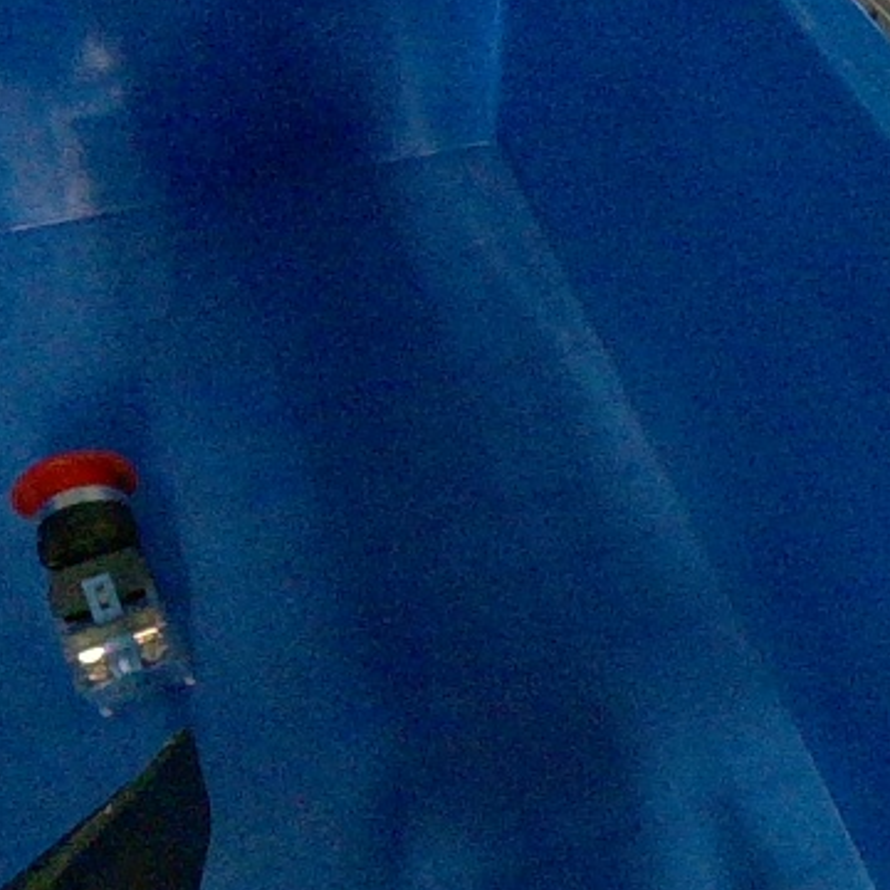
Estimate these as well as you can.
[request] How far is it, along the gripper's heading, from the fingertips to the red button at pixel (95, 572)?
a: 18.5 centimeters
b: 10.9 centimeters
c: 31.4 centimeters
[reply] a: 18.5 centimeters
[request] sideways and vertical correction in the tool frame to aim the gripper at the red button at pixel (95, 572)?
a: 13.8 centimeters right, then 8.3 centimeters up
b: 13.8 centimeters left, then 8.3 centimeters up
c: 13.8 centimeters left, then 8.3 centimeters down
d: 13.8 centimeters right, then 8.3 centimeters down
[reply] c: 13.8 centimeters left, then 8.3 centimeters down
